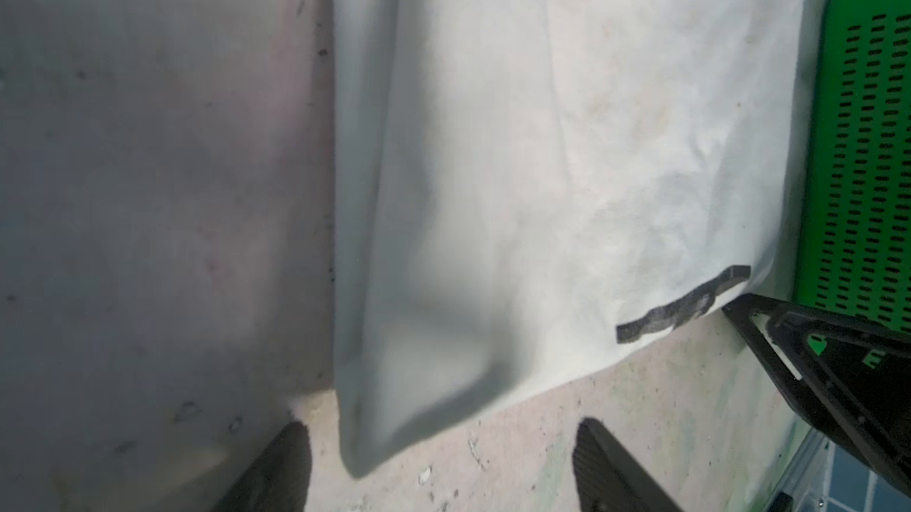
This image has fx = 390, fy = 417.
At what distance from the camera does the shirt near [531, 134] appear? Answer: 100 millimetres
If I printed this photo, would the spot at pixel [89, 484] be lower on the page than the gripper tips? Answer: yes
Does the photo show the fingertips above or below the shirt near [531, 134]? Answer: below
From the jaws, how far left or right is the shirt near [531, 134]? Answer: 25 millimetres right
